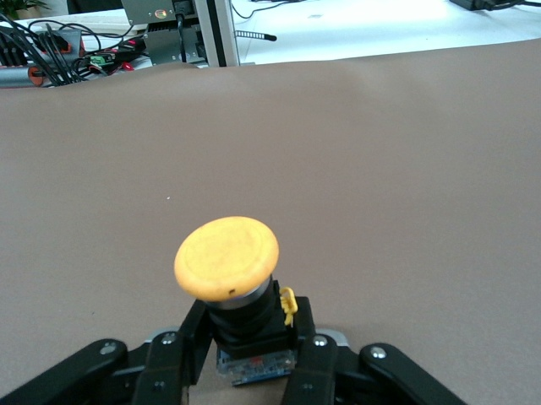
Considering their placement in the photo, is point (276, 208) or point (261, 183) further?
point (261, 183)

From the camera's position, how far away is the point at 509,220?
0.705 ft

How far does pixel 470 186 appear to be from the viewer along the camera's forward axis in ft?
0.799

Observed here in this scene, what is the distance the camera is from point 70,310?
19.6 centimetres

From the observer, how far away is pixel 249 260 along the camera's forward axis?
0.107m

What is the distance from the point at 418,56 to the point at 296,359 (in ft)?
1.529

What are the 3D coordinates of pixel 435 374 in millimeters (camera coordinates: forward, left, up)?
(150, -75, -78)

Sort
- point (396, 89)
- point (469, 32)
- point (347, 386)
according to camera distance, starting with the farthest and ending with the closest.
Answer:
point (469, 32), point (396, 89), point (347, 386)

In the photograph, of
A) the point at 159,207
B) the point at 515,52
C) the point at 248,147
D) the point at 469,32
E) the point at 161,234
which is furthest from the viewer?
the point at 469,32

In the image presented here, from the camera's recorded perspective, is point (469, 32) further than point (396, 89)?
Yes

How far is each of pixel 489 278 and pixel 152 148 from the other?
1.002ft

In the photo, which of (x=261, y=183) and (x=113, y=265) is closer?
(x=113, y=265)

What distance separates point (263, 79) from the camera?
0.446m

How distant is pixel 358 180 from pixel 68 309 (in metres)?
0.219

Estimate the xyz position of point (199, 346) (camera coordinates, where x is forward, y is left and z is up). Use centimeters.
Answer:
(13.1, 3.0, -5.7)

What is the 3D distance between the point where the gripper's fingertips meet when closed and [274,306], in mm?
40

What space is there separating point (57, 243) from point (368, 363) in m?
0.236

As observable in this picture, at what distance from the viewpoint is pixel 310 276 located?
19.8 centimetres

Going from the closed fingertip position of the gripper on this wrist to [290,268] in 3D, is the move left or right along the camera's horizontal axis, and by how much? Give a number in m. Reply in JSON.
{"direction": "right", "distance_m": 0.021}

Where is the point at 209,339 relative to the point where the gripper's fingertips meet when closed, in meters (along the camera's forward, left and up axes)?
(-0.017, 0.019, 0.002)

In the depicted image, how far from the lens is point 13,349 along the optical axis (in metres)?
0.180

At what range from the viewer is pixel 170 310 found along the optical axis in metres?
0.189

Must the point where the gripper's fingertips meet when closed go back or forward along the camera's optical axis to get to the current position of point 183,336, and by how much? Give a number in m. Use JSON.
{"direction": "back", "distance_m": 0.042}

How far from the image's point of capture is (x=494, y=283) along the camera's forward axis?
18.1 cm

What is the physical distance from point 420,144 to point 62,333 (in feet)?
0.987

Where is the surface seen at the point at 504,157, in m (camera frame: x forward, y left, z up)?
(0.266, -0.189, 0.040)

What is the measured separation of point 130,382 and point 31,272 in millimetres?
167
